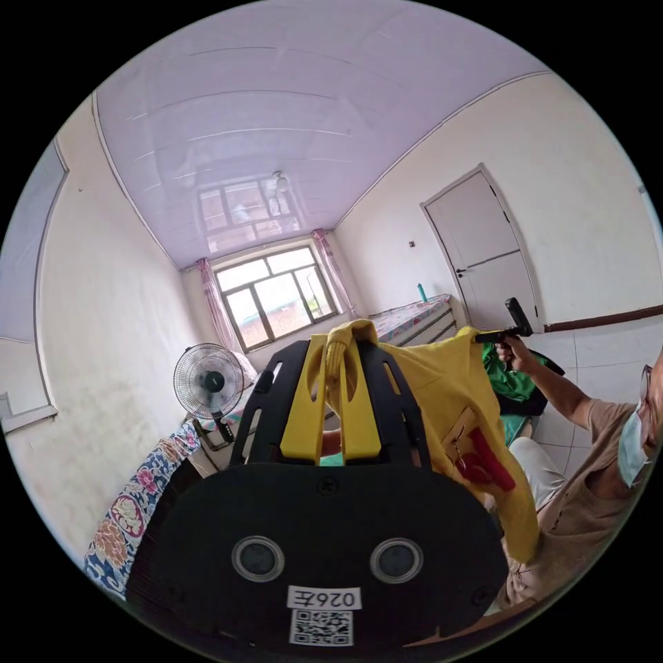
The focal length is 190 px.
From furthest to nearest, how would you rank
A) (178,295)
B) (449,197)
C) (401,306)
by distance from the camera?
(401,306)
(178,295)
(449,197)

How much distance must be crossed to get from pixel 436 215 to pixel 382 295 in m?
1.90

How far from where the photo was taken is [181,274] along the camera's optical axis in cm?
296.0

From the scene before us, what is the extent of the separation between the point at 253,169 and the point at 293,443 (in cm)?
283.2

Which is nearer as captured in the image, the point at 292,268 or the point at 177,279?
the point at 177,279

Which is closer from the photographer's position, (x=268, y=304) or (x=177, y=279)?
(x=177, y=279)

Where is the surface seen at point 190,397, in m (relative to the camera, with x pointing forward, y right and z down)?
(1.002, -0.908, 0.374)

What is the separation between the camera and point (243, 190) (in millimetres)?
2012

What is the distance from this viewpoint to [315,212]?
3.28m

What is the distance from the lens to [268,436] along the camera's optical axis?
65 millimetres

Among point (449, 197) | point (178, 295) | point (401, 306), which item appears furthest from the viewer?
point (401, 306)

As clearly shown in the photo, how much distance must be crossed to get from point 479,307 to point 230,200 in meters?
3.81

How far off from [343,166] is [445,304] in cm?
259.7

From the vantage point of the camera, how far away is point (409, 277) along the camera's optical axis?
3188 millimetres

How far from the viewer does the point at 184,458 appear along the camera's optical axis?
876 millimetres

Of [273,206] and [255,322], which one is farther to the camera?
[255,322]

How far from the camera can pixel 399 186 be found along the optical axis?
2.51 metres

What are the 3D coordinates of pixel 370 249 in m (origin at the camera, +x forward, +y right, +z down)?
(3.631, 0.730, -1.768)

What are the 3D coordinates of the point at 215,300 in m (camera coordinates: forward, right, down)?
(3.176, -2.194, -0.703)

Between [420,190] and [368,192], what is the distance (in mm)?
1118

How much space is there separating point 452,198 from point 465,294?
1387mm

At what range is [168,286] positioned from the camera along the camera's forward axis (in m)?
2.14

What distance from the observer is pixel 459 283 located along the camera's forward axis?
2.45 m
